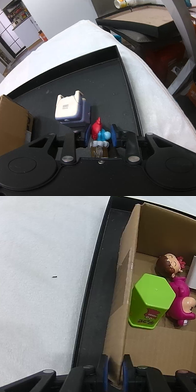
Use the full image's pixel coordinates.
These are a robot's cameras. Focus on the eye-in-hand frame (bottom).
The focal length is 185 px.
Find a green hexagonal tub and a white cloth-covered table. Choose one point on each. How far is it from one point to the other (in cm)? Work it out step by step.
Green hexagonal tub: at (151, 300), depth: about 19.9 cm
White cloth-covered table: at (7, 261), depth: about 25.1 cm
Difference across the image: about 22.5 cm
Depth difference = 25.1 - 19.9 = 5.2 cm
Total distance = sqrt(difference across the image^2 + depth difference^2) = sqrt(22.5^2 + 5.2^2) = 23.1 cm
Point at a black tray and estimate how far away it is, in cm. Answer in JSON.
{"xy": [93, 288], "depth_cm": 25.7}
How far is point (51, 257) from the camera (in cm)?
26.4
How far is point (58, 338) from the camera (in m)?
0.232
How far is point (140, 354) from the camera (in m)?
0.233
